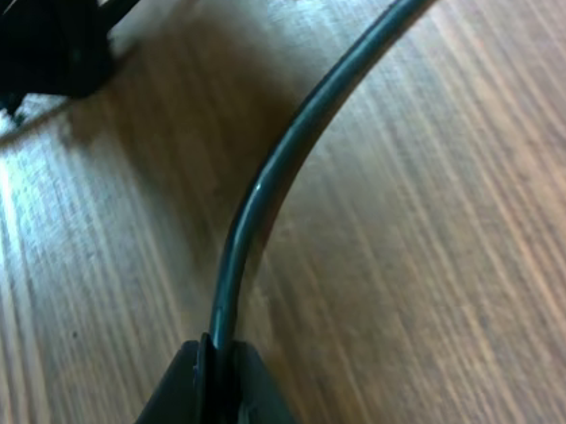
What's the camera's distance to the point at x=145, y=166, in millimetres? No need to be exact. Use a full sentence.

The z-distance from the camera to the point at x=145, y=166 is 114 millimeters.

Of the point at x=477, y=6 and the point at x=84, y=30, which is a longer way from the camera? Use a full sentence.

Looking at the point at x=477, y=6 and the point at x=84, y=30, the one further back is the point at x=477, y=6.

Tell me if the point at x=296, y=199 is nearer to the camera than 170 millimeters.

Yes.

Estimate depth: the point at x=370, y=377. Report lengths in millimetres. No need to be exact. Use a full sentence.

Seen from the camera, the point at x=370, y=377 lies at a depth of 105 millimeters.

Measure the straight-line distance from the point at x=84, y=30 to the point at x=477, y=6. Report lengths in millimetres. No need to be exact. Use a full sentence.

Between the point at x=84, y=30 and the point at x=477, y=6, the distance is 102 millimeters.

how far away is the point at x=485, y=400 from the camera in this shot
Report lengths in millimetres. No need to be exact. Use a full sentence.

The camera is separated from the point at x=485, y=400 by 104 millimeters.

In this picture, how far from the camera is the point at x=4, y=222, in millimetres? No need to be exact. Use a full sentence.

The camera is separated from the point at x=4, y=222 by 112 millimeters.

